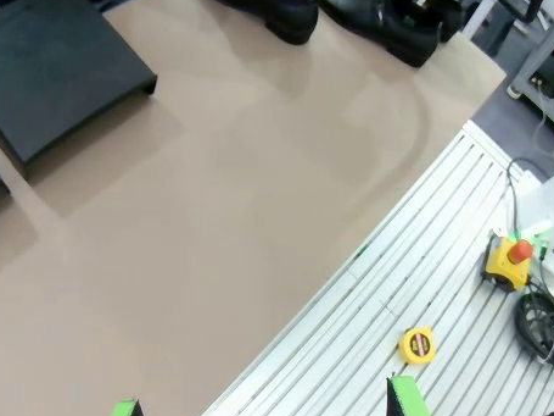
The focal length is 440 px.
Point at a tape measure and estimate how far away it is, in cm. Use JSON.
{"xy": [418, 344], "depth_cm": 68.9}
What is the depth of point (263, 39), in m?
0.694
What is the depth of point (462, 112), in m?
0.731
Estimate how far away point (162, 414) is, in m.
0.469
